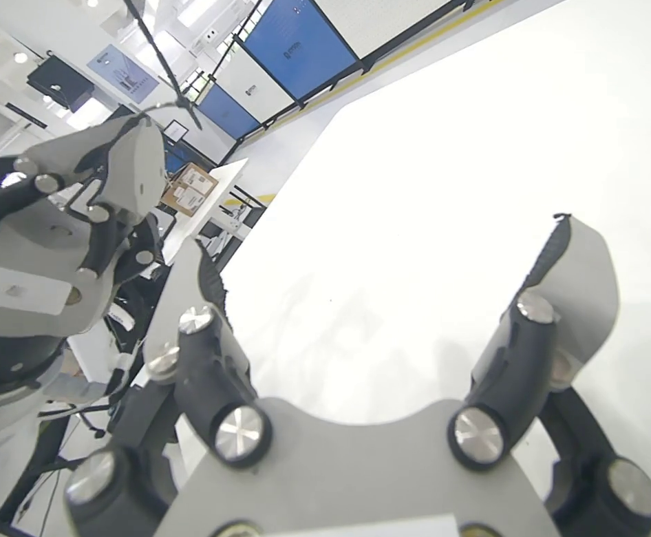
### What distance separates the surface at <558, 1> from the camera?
Approximately 1.13 metres.

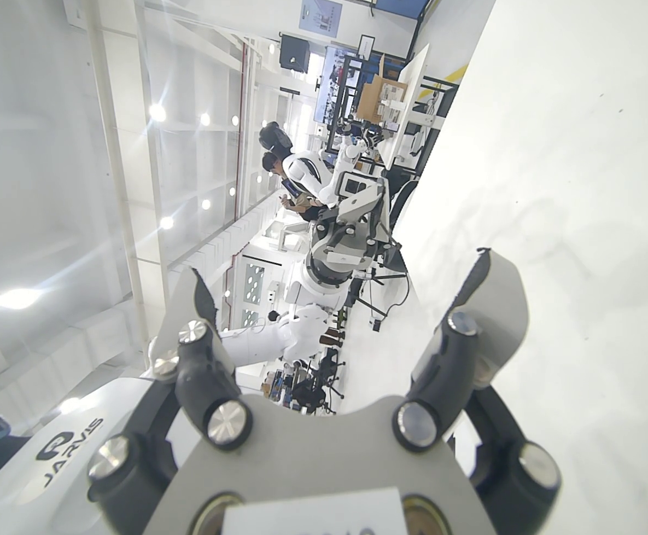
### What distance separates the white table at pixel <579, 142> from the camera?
Approximately 0.19 metres.

